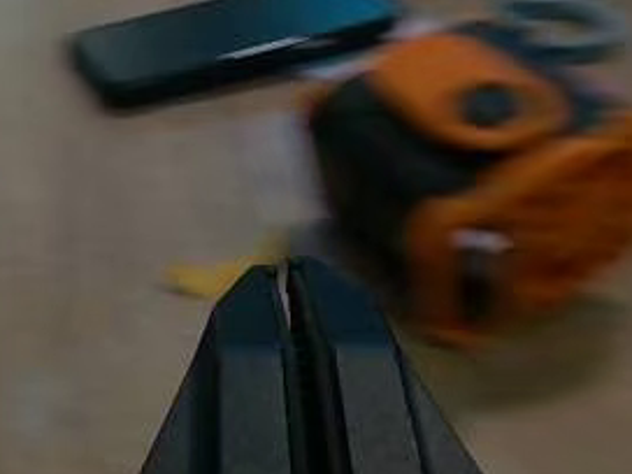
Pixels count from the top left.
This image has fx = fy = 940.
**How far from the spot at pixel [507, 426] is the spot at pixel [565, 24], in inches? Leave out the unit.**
11.5

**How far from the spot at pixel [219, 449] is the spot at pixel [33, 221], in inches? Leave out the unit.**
11.0

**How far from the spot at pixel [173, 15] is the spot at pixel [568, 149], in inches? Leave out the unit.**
10.1

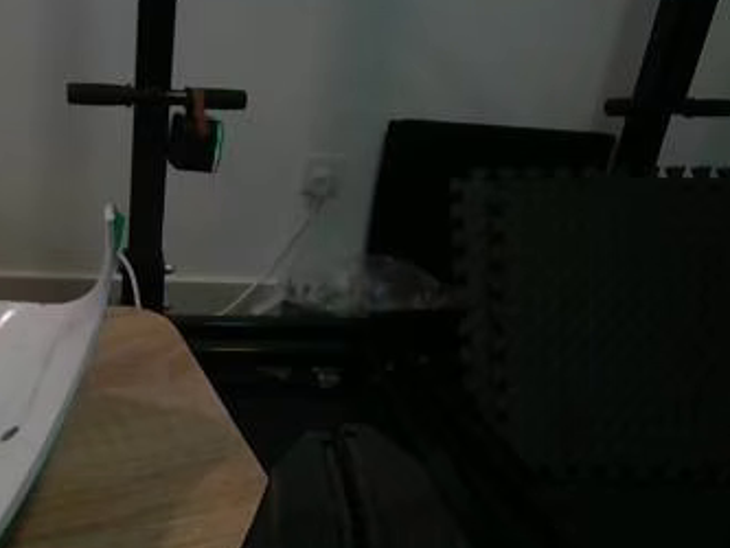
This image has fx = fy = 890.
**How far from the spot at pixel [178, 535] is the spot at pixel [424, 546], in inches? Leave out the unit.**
8.5

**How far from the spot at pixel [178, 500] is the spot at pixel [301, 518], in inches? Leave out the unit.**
8.9

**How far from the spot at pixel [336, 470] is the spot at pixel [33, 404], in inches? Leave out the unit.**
8.1

